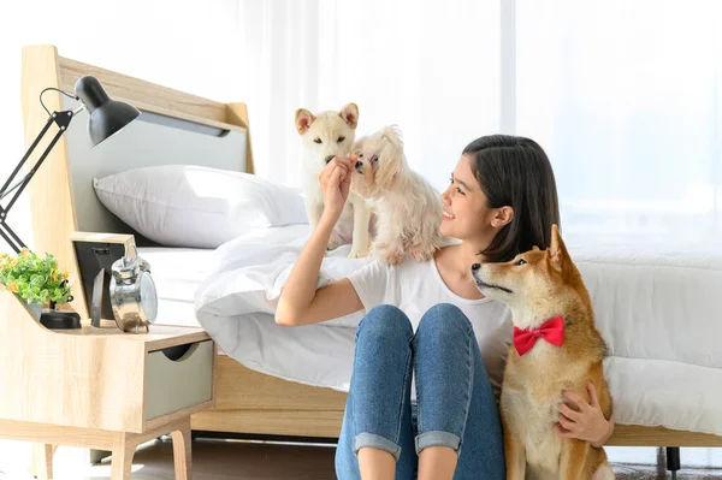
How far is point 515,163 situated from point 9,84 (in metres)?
2.48

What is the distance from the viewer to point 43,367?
182cm

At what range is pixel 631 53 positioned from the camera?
3.84 m

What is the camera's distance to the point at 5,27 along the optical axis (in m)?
3.36

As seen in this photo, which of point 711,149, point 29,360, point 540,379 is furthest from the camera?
point 711,149

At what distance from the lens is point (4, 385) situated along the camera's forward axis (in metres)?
1.85

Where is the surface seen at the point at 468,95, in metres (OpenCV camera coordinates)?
(0.52, -0.69, 4.01)

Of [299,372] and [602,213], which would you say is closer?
[299,372]

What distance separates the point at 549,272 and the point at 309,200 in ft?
2.84

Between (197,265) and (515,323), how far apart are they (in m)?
1.00

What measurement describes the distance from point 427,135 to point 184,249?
6.04ft

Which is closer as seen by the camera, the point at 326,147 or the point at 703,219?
the point at 326,147

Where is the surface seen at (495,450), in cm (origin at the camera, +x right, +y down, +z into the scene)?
(25, 39, 153)

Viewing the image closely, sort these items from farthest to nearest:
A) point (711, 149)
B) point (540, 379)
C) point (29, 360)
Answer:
point (711, 149) → point (29, 360) → point (540, 379)

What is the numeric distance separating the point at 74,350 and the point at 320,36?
267 centimetres

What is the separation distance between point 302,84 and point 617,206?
161 cm

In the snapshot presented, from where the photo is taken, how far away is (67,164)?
2.36m

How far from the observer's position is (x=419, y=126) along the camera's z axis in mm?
4027

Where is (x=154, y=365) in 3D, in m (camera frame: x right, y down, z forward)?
(-0.44, 0.27, 1.79)

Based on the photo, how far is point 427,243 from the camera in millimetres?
1821

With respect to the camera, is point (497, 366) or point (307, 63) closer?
point (497, 366)

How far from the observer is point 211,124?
342 cm

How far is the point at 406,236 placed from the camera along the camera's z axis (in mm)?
1814
